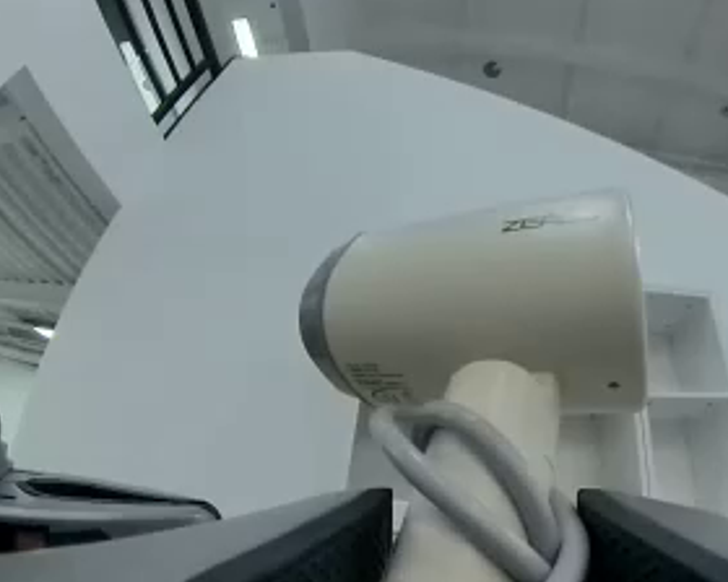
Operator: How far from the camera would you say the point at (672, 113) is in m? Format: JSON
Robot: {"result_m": 3.42}
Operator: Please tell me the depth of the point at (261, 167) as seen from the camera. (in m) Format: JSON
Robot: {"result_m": 1.65}
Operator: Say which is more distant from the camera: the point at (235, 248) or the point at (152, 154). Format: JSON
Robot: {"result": "point at (152, 154)"}
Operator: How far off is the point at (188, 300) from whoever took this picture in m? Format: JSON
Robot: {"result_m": 1.28}
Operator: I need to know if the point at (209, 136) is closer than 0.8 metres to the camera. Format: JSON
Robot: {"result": false}
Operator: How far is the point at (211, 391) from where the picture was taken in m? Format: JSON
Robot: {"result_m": 1.07}
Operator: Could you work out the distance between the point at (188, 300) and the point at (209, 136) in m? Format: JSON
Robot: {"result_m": 0.98}
